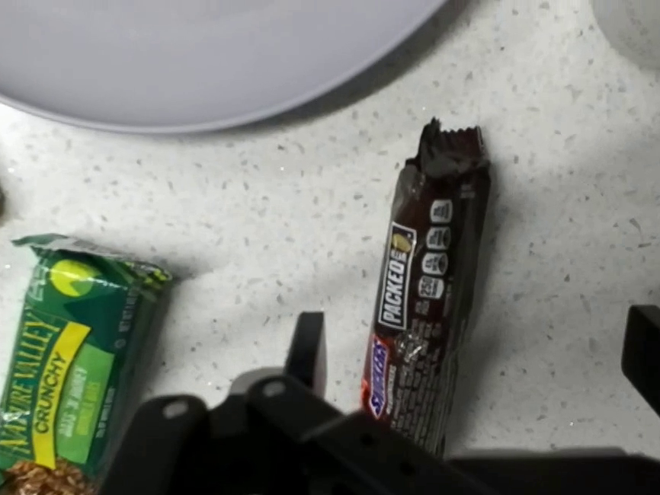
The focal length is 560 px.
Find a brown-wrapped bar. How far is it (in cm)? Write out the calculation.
Pixel: (424, 298)
Edge pixels: (380, 278), (472, 293)
Size in the image = √((472 - 380)² + (293 - 278)²) = 93 px
Real size ≈ 3.2 cm
Distance = focal length · real size / size in the image = 560 · 3.2 / 93 = 19.3 cm
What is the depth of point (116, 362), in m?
0.203
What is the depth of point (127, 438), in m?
0.101
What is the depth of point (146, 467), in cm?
9.3
